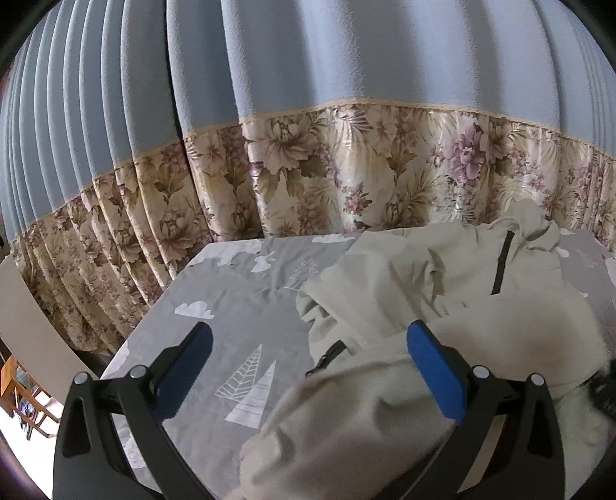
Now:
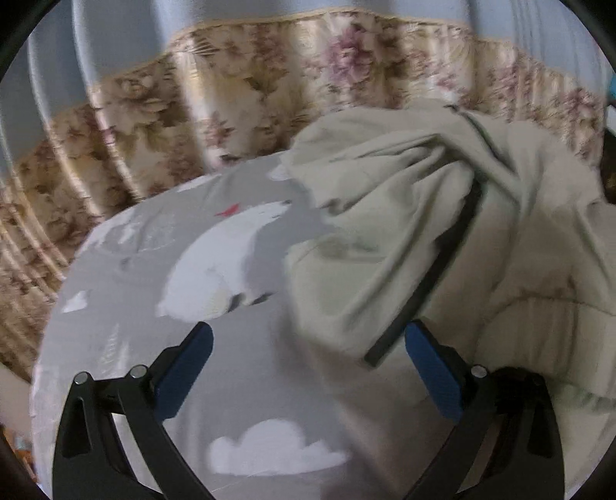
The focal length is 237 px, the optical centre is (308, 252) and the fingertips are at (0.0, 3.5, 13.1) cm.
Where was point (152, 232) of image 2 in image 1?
[294, 274]
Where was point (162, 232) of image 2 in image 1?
[305, 277]
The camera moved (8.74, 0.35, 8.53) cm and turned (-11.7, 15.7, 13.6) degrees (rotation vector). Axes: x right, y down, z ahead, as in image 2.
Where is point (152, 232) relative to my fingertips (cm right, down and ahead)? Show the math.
In image 1: (294, 274)
Lens distortion: too large to triangulate
Depth by eye ≈ 26.2 cm
Right of the camera ≈ -20.6 cm
Down from the camera ≈ -2.5 cm
Offset = (right, down, depth) - fingertips = (-20.6, -2.5, 26.2) - (0.0, 3.5, 13.1) = (-20.6, -6.0, 13.1) cm
Between the fingers? no
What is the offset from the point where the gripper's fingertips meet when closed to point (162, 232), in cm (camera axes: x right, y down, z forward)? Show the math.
In image 1: (305, 277)
Lens distortion: too large to triangulate
Depth by eye ≈ 25.8 cm
Right of the camera ≈ -18.5 cm
Down from the camera ≈ -2.5 cm
Offset = (right, down, depth) - fingertips = (-18.5, -2.5, 25.8) - (0.0, 3.5, 13.1) = (-18.5, -6.0, 12.7) cm
Between the fingers? no
